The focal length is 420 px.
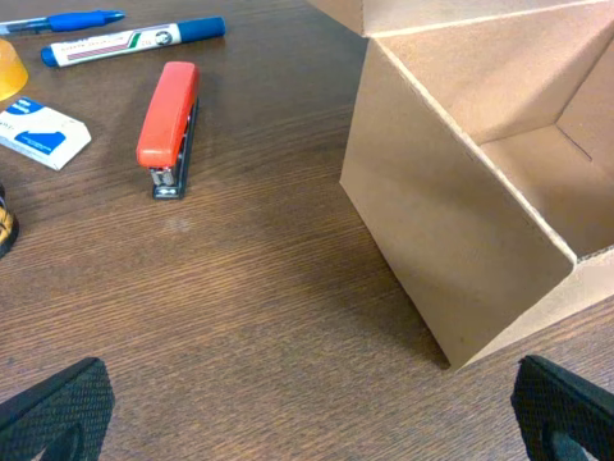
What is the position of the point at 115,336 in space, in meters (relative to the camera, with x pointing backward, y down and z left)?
(-0.203, 0.051, 0.093)

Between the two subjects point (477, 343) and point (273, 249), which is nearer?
point (477, 343)

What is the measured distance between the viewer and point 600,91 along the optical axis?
0.28 meters

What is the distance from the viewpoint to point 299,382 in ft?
0.64

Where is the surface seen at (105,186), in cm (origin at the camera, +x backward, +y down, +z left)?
(-25.3, -2.7, 12.2)

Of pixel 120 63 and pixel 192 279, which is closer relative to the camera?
pixel 192 279

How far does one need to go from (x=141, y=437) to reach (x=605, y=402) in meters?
0.17

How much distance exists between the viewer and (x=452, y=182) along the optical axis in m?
0.16

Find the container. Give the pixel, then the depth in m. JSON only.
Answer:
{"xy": [458, 218], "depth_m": 0.164}

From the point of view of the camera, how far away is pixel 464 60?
22.6 centimetres

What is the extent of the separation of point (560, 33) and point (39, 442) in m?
0.30

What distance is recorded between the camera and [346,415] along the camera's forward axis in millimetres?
189

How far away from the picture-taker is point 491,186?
0.14 meters

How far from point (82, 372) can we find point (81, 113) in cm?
25.5

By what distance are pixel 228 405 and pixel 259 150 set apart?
162 mm

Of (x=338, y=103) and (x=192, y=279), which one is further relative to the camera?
(x=338, y=103)

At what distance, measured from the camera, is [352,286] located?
22.7 centimetres

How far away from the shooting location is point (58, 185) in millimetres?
251
